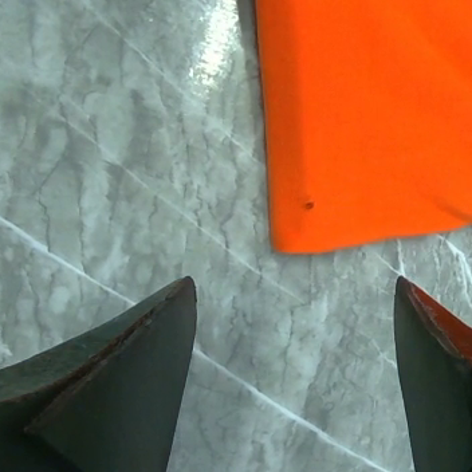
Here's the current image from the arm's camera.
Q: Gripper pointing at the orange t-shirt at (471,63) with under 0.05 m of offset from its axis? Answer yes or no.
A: No
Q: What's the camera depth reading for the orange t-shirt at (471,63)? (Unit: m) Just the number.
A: 0.224
